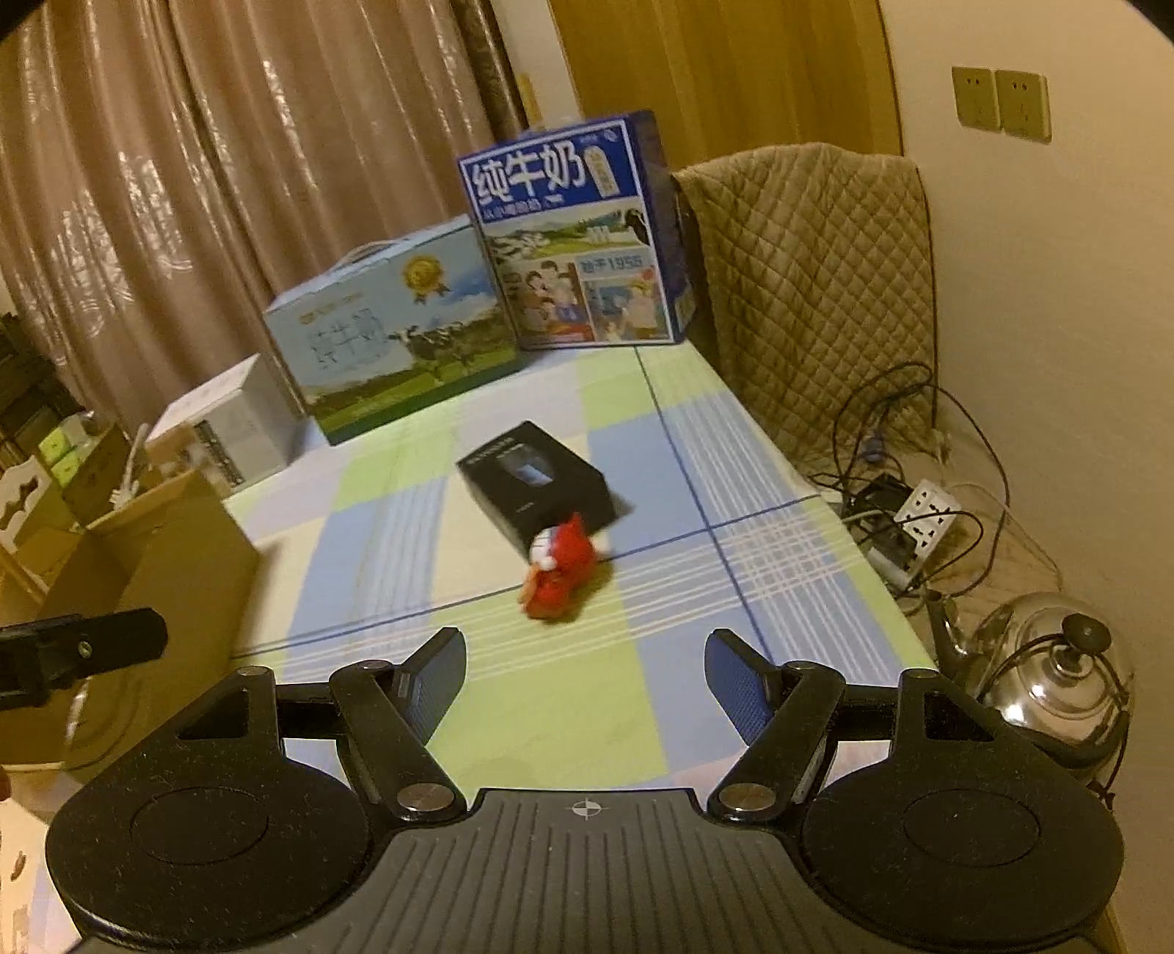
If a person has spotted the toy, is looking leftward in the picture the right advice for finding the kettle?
no
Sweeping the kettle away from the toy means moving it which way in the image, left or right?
right
